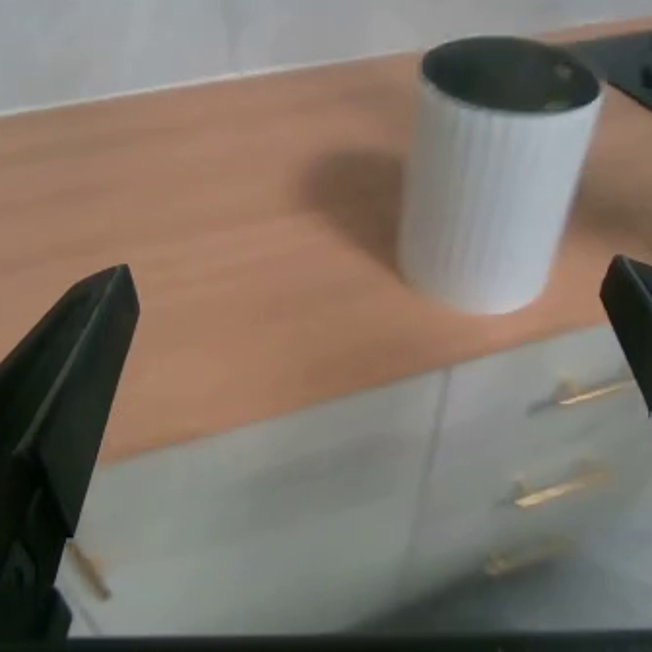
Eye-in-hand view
Q: How wide does the white ribbed holder located at (511,97) measure? Give it in cm. Just the number.
A: 13.9
Q: What's the overall length of the white ribbed holder located at (511,97)? Give it in cm. Just the number.
A: 24.5
Q: Between the white ribbed holder located at (511,97) and the handle located at (592,476), which is at greater depth?
A: handle
